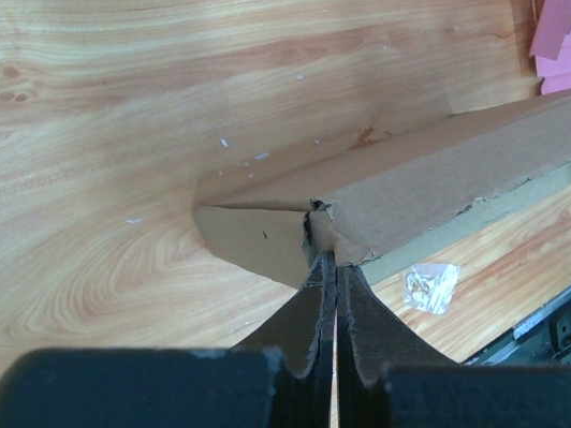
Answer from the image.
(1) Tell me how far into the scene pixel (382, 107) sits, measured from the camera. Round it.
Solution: 31 cm
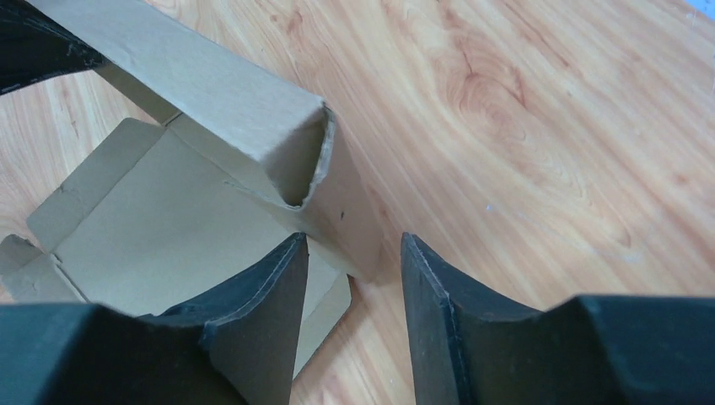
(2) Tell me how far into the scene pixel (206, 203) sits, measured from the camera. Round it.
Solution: 27 cm
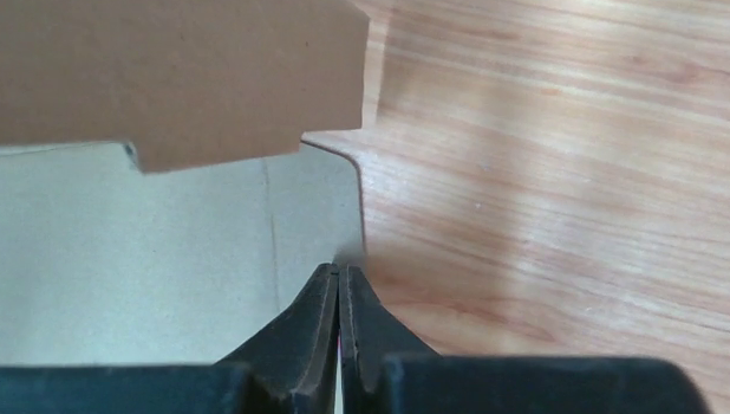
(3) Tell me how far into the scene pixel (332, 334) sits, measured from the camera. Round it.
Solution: 10 cm
